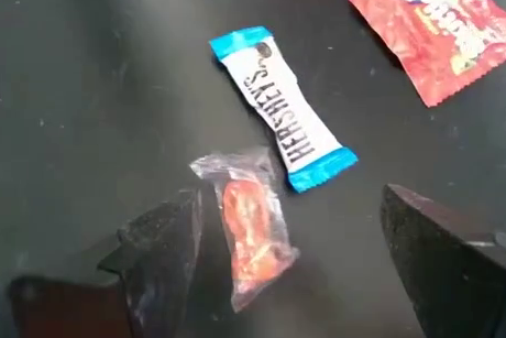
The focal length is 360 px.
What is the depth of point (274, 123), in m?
0.182
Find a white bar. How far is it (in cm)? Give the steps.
Pixel: (284, 110)
Edges: (241, 29), (328, 179)
Apparent size = sqrt((328 - 241)^2 + (179 - 29)^2) = 173 px
Real size: about 9.3 cm
Depth = focal length * real size / apparent size = 360 * 9.3 / 173 = 19.4 cm
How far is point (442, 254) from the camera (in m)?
0.076
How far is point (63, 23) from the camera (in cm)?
19.3
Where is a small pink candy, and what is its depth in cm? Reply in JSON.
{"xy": [252, 225], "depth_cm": 17.4}
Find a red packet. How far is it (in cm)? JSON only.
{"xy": [442, 18], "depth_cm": 21.0}
